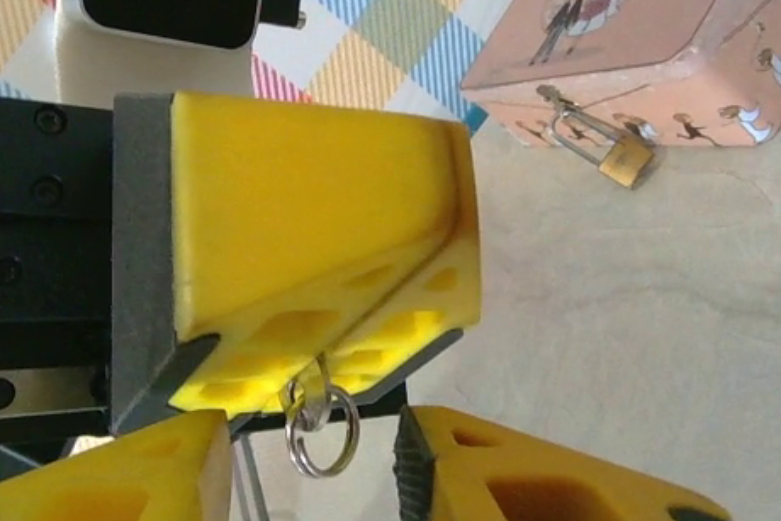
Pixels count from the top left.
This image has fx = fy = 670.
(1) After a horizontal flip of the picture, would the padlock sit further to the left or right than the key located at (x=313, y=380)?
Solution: Left
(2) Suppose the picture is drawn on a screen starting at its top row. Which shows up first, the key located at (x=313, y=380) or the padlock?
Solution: The padlock
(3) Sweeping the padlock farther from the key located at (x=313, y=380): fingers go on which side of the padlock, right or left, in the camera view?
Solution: Left
